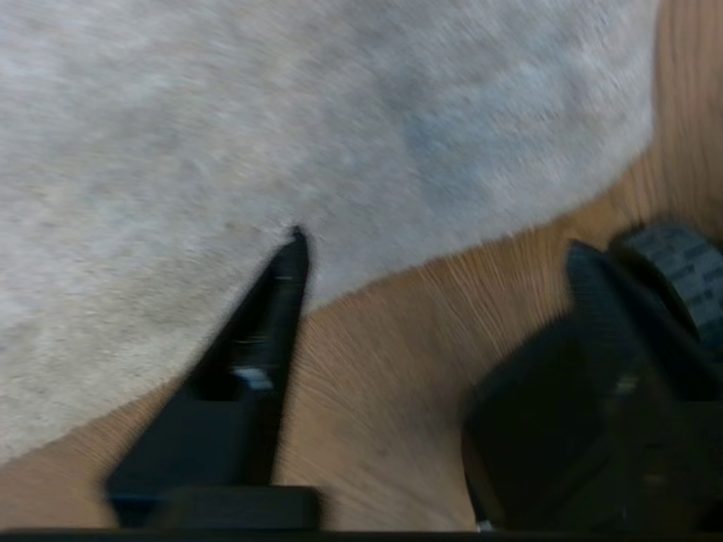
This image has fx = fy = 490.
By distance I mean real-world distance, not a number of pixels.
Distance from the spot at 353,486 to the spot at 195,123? around 53.1 cm
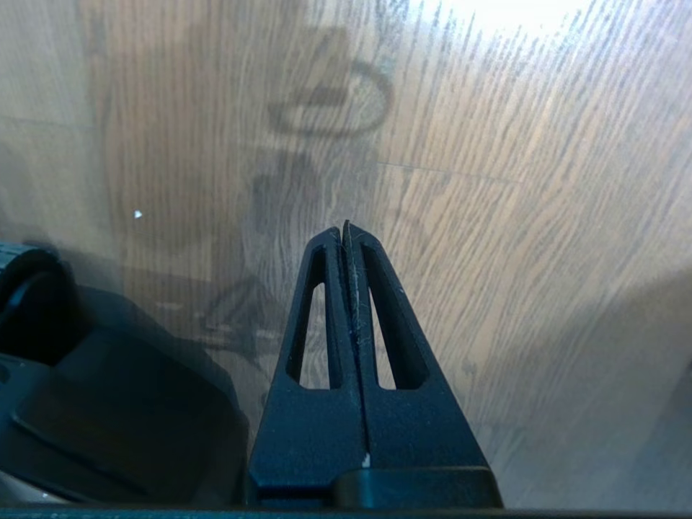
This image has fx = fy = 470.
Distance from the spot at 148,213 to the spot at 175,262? around 5.9 cm
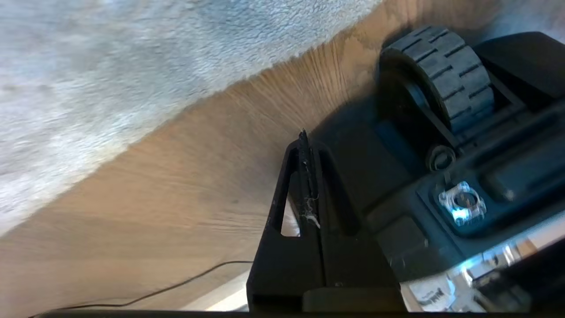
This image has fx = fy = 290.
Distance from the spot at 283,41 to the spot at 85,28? around 16.2 cm
